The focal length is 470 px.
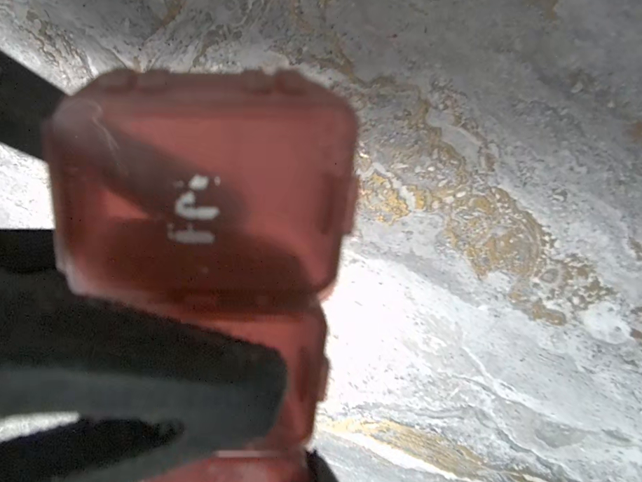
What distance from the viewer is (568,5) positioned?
0.173 metres

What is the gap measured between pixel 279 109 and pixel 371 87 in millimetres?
129

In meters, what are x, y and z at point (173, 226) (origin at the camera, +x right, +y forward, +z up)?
(-0.019, 0.059, 0.002)

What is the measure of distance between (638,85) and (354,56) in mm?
88

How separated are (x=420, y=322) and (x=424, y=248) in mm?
29

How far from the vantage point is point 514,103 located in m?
0.181

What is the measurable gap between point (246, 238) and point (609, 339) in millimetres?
187

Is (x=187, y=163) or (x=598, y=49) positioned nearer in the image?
(x=187, y=163)

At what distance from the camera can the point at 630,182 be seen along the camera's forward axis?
0.190 m

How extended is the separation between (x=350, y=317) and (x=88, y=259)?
0.156 m

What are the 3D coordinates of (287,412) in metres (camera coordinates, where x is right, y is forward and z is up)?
(-0.006, 0.077, -0.025)

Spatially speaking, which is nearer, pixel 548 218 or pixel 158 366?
pixel 158 366

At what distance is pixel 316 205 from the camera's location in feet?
0.205

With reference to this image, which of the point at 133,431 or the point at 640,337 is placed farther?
the point at 640,337

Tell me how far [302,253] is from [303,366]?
1.8 cm

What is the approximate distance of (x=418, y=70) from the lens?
17.7cm

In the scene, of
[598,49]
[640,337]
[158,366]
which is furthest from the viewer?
[640,337]

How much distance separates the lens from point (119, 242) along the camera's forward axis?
5.8 cm

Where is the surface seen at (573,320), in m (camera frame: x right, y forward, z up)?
(0.088, 0.206, -0.027)

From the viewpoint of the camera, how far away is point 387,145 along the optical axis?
0.608ft

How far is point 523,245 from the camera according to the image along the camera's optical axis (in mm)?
197

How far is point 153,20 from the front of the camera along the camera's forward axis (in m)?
0.169

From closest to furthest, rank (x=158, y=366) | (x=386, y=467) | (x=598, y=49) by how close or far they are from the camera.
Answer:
1. (x=158, y=366)
2. (x=598, y=49)
3. (x=386, y=467)
